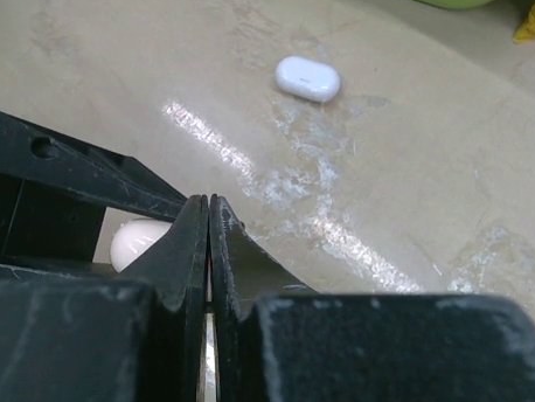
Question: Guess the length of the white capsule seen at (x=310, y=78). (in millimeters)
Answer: About 66 mm

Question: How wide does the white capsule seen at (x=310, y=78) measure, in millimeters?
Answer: About 37 mm

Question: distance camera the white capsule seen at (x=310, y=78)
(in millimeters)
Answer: About 461 mm

